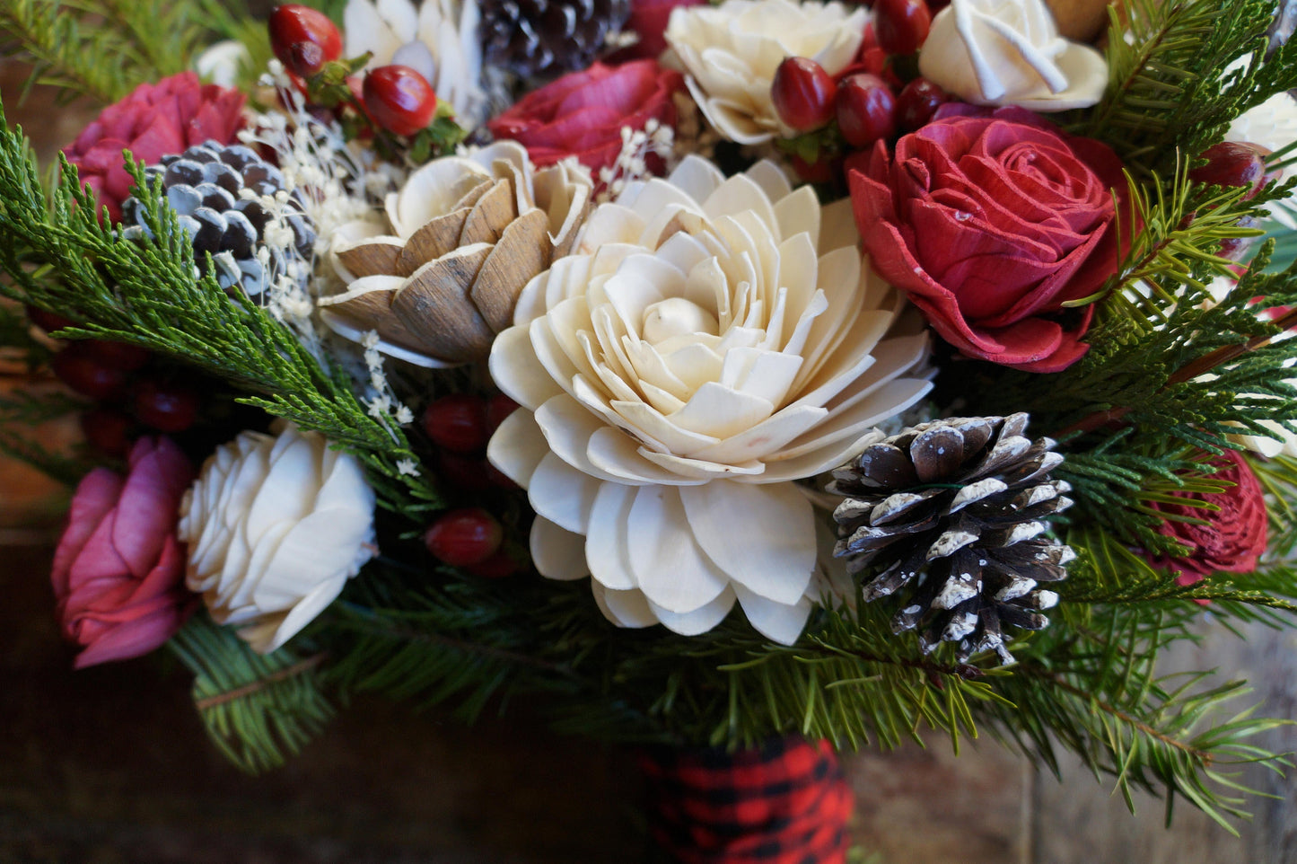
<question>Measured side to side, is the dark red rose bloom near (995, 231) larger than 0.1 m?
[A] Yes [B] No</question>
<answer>B</answer>
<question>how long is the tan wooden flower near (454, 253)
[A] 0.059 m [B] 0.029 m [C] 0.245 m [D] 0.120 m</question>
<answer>A</answer>
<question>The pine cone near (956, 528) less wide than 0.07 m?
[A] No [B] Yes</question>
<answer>B</answer>
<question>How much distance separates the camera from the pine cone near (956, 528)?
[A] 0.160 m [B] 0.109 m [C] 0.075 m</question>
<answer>A</answer>
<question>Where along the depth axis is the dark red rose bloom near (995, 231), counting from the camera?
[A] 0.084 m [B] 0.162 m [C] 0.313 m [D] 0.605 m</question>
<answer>B</answer>
